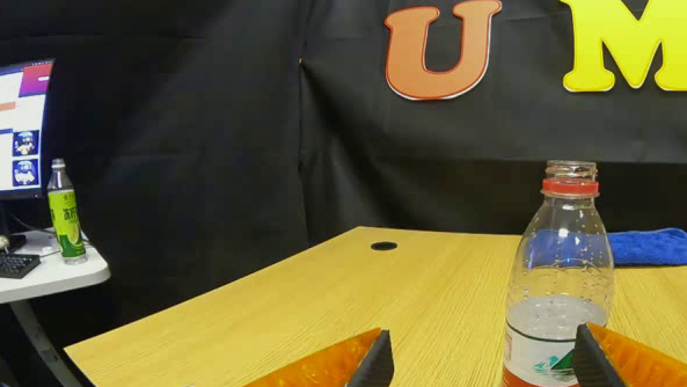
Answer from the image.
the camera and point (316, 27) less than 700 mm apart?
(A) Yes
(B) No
(B) No
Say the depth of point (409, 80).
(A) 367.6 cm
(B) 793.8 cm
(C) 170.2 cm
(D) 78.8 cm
(D) 78.8 cm
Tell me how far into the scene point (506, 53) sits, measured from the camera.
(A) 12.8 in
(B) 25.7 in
(B) 25.7 in
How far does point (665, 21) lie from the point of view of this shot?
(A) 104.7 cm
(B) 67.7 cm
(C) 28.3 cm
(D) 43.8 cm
(D) 43.8 cm
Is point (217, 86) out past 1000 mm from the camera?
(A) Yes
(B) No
(B) No
